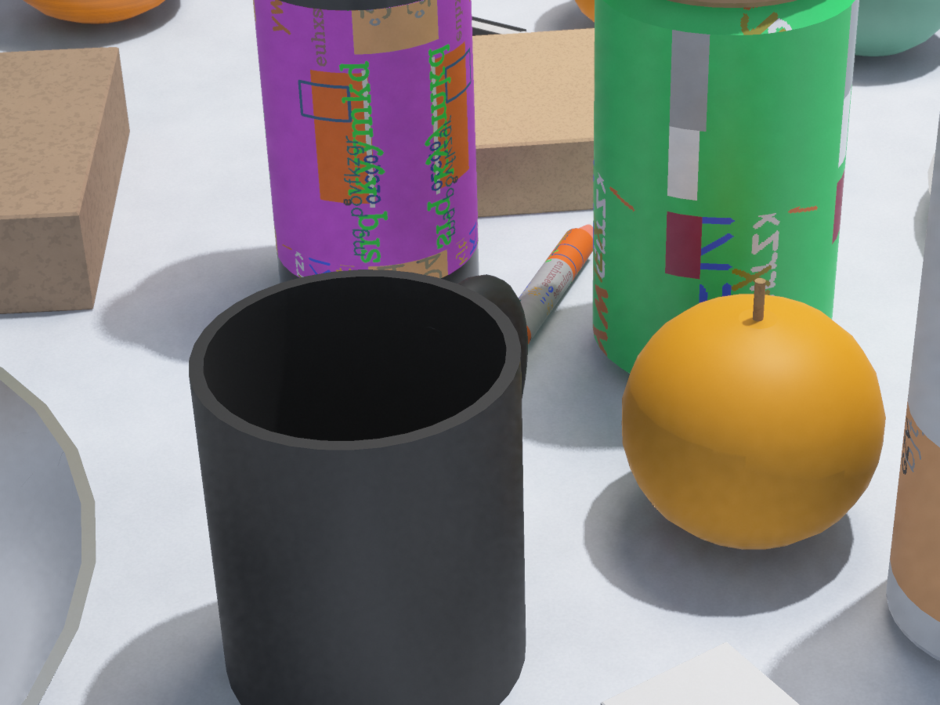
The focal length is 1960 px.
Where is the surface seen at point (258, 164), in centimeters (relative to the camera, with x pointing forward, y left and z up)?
(65.2, 7.0, 6.3)

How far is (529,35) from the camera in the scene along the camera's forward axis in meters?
0.672

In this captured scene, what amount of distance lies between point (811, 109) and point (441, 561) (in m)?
0.161

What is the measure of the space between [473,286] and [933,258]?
10.5 cm

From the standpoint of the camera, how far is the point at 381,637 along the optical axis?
401 mm

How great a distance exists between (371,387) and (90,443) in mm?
108

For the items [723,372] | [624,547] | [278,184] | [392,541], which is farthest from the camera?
[278,184]

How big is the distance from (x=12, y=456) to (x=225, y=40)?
316 millimetres

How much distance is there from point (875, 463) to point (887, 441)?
0.054 metres

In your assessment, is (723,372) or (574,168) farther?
(574,168)

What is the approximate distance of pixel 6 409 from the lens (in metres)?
0.461

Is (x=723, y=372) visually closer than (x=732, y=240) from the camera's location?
Yes

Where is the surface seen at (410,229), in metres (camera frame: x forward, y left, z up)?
(0.543, 0.017, 0.034)

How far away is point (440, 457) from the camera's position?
1.254ft

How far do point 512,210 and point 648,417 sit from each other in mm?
177

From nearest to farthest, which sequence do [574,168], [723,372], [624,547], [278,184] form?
[723,372] < [624,547] < [278,184] < [574,168]

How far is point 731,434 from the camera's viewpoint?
17.30 inches

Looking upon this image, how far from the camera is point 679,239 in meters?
0.497

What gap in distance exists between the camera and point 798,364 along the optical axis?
0.443 m

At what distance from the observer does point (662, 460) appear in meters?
0.450

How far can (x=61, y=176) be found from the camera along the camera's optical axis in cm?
57.8

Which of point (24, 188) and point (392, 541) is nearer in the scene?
point (392, 541)

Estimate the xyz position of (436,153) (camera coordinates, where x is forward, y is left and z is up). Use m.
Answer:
(0.535, 0.009, 0.055)
